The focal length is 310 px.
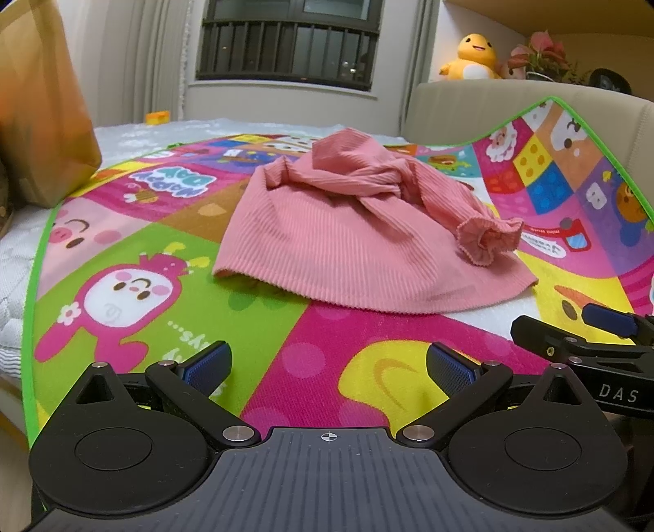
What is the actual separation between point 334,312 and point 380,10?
2.556m

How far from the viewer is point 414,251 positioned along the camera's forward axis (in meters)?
0.246

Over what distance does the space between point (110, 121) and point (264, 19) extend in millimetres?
1383

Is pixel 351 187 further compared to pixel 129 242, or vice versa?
pixel 351 187

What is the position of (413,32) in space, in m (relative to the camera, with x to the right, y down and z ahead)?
(0.623, -1.758, 1.683)

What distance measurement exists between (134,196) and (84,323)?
243 mm

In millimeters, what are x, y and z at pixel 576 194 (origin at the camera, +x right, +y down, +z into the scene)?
(448, -139, 406)

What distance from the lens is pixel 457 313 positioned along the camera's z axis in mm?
214

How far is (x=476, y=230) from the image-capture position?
0.847ft

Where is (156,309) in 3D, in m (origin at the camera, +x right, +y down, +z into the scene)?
(-0.112, 0.025, 0.176)

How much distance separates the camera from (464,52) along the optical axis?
1.073 meters

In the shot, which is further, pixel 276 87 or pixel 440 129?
pixel 276 87

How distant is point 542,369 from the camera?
0.575 feet

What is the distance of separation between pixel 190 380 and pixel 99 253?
0.675 ft

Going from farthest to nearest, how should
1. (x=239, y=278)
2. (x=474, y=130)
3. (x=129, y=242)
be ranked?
(x=474, y=130) > (x=129, y=242) > (x=239, y=278)

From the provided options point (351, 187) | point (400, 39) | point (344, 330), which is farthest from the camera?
point (400, 39)

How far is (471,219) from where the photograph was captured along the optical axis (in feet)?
0.840

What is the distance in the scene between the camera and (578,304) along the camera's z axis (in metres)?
0.258

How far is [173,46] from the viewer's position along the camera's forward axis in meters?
1.604

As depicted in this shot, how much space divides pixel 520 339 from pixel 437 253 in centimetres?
10.5

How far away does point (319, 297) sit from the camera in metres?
0.198

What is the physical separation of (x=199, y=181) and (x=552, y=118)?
27.15 inches

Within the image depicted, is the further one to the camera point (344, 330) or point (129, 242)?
point (129, 242)
